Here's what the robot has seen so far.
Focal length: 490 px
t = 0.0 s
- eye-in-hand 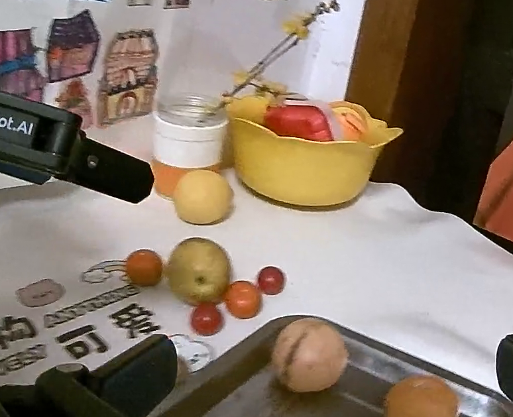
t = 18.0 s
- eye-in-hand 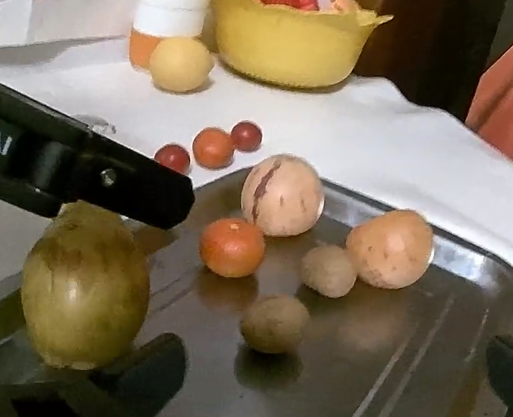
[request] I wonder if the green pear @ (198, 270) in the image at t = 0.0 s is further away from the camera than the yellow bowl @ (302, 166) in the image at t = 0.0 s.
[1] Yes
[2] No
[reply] 2
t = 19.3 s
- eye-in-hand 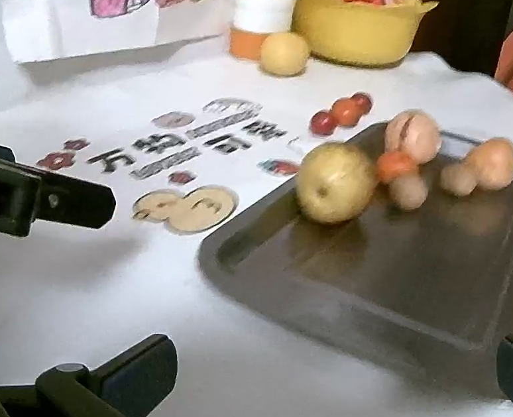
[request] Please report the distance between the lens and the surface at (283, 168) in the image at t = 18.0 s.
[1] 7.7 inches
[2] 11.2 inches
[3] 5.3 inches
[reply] 2
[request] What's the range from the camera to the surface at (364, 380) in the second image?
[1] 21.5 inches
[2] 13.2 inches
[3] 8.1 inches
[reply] 3
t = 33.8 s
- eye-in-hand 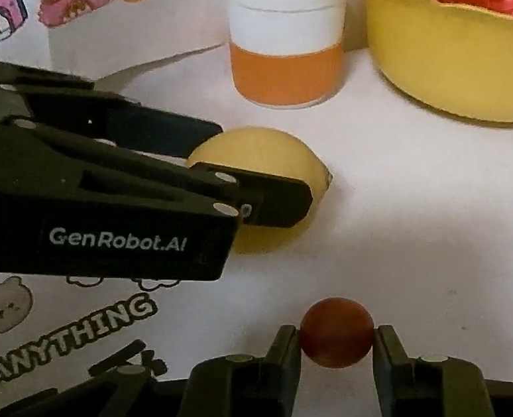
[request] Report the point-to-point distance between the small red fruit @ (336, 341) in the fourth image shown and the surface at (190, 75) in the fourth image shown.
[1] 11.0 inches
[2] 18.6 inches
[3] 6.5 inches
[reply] 1
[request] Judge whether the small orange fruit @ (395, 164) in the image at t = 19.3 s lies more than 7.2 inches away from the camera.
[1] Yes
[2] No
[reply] 1
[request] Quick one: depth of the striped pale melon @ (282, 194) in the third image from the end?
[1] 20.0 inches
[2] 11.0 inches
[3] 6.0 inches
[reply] 2
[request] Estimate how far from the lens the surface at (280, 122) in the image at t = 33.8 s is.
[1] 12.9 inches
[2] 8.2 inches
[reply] 1
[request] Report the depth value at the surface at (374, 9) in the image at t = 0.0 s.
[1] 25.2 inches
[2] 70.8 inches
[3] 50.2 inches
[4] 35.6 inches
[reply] 1
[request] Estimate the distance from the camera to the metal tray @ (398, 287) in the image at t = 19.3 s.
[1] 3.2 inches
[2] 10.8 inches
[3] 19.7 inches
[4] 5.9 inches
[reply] 2
